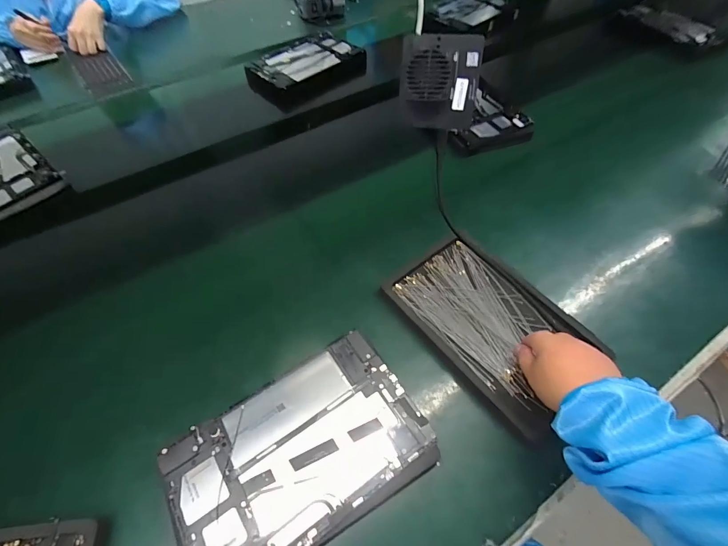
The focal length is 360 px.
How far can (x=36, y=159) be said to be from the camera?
621mm

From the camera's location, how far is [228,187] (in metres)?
0.661

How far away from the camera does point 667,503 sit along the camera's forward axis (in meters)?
0.244

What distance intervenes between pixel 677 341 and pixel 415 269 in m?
0.336

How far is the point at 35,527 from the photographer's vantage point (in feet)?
1.078

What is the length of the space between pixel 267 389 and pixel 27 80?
0.958m

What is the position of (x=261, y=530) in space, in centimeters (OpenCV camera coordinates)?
(-9.1, 23.0, 31.7)

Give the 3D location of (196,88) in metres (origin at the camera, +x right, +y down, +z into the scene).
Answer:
(-0.366, -0.402, 0.777)

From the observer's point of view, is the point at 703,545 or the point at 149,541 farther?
the point at 149,541

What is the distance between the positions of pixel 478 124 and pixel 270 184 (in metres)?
0.413

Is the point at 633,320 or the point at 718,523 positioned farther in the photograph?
the point at 633,320

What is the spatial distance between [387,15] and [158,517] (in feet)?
3.935

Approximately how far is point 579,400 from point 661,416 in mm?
53

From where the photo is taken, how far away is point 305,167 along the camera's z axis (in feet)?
2.400

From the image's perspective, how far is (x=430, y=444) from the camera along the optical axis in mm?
357

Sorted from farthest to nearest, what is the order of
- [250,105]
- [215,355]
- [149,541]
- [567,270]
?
1. [250,105]
2. [567,270]
3. [215,355]
4. [149,541]

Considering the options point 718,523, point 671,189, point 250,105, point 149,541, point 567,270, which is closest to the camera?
point 718,523

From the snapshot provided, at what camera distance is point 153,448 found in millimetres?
381

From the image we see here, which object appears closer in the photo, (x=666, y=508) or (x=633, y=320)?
(x=666, y=508)

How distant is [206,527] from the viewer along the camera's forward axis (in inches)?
12.57

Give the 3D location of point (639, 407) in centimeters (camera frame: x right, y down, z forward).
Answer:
(21.2, 10.3, 27.4)

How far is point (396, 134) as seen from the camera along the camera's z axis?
75.2cm

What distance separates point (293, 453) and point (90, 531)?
191 millimetres
